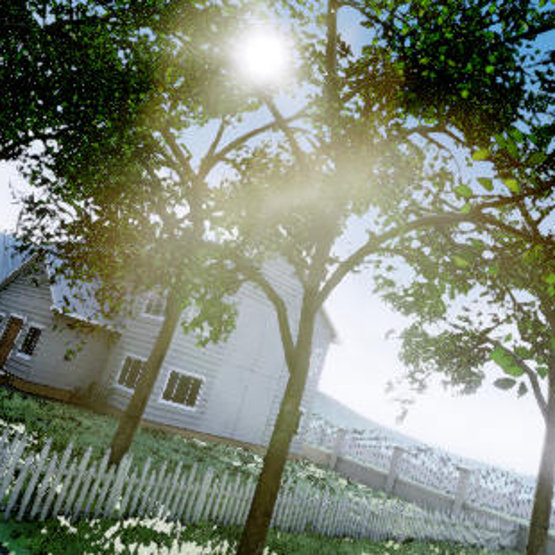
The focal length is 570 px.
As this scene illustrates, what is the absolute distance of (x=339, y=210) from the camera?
10.5 metres

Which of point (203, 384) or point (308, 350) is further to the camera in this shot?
point (203, 384)

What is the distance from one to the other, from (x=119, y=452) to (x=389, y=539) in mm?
7999

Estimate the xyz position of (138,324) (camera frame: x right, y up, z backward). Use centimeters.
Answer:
(-588, -182, -2519)

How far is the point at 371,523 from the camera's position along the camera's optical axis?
17446mm

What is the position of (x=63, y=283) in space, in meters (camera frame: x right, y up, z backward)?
(-9.14, -0.07, -25.14)

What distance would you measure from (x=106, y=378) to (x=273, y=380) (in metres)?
7.57

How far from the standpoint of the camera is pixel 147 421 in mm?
23220

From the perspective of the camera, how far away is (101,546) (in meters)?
9.00

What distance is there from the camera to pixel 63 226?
39408mm

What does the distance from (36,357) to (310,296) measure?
16.7 metres

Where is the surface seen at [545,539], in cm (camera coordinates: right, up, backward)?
(847, -807, -1916)

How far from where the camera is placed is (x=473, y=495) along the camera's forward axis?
51582 millimetres

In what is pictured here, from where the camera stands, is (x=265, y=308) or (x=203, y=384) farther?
(x=265, y=308)

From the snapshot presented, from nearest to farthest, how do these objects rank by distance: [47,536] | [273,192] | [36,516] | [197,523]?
1. [47,536]
2. [36,516]
3. [197,523]
4. [273,192]

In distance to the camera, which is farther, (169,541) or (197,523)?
(197,523)

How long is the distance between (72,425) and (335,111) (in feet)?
48.2

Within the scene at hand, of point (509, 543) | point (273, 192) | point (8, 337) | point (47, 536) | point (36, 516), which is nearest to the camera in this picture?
point (47, 536)

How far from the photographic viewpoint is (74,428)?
59.5ft

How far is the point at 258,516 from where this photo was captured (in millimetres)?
9693

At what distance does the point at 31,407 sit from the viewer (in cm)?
1953

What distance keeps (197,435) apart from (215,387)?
6.63ft

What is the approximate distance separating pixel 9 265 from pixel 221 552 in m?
26.0
